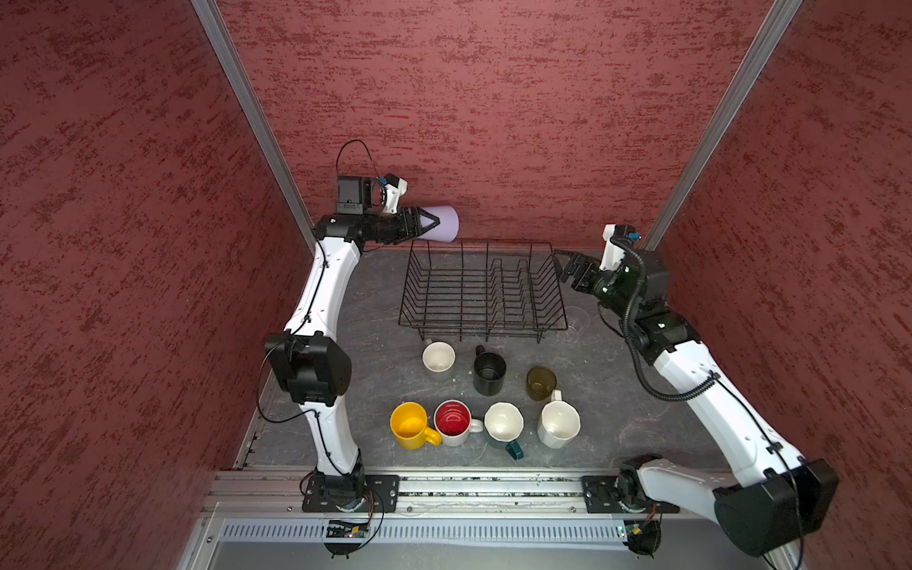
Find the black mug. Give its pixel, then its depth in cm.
(489, 368), 91.3 cm
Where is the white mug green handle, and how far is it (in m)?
(504, 420), 0.818 m
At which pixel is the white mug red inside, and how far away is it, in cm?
(453, 420), 85.6 cm
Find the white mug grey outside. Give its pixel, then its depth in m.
(437, 356), 0.909 m
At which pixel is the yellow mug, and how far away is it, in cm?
(409, 421), 84.0 cm
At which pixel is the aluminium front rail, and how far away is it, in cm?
(247, 491), 76.6 cm
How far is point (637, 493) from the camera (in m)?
0.670
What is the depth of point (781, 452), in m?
0.404
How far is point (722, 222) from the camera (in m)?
0.919
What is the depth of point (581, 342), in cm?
100.0
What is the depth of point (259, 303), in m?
0.929
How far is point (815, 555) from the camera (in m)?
0.668
